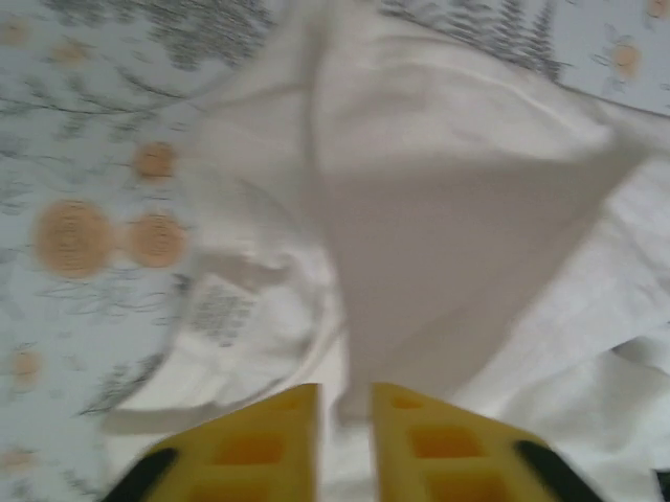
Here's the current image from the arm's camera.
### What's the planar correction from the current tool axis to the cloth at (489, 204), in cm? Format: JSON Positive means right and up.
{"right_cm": 7.5, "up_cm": 0.2}

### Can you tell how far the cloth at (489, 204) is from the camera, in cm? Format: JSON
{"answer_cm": 20.9}

